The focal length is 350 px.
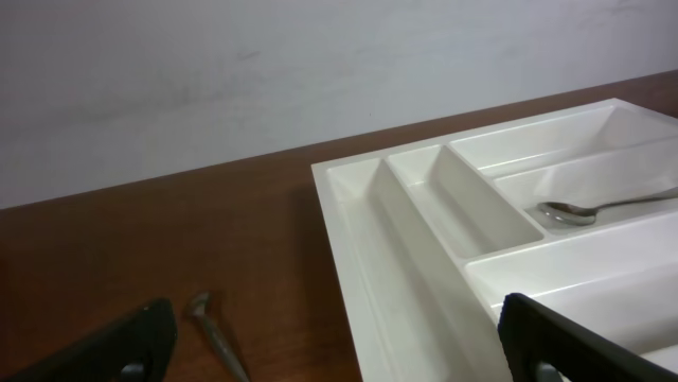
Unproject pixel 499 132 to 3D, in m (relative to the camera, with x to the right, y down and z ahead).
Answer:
(0.207, -0.078, 0.446)

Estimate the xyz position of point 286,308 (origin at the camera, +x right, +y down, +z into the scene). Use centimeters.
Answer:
(-5.0, 10.7, 31.7)

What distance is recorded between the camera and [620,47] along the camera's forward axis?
0.64 meters

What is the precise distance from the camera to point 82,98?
515 mm

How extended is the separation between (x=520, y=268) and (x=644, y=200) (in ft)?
0.69

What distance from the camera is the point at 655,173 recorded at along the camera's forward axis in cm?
38.5

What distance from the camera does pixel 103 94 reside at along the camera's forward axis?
519 mm

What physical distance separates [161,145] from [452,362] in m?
0.54

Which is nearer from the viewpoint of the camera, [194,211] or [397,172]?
[397,172]

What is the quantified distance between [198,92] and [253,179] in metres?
0.17

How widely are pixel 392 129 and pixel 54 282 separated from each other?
52.9 centimetres

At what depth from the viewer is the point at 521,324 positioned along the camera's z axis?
8.4 cm

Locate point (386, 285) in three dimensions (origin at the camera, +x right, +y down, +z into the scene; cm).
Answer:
(4.3, 8.7, 32.1)

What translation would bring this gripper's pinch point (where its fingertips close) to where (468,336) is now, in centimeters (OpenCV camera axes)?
(9.6, 7.3, 15.6)

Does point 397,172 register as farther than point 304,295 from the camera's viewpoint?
Yes

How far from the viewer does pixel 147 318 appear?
82 mm

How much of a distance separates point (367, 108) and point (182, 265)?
392 mm

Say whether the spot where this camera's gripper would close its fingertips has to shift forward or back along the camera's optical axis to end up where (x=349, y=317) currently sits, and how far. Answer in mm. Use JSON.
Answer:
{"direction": "forward", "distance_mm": 144}

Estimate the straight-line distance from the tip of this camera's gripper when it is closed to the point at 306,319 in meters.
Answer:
0.22

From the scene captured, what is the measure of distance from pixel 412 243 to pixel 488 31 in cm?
43.9

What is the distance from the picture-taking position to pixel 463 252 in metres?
0.34

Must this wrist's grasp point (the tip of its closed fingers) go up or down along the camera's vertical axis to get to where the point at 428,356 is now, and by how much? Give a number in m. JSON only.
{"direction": "down", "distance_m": 0.089}

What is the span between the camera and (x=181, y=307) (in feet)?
1.10

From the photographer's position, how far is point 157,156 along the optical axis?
578 mm

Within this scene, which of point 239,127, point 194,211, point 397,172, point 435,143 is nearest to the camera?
point 397,172

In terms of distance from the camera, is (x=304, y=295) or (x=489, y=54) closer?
(x=304, y=295)

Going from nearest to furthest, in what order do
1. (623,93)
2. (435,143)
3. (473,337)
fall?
(473,337) → (435,143) → (623,93)
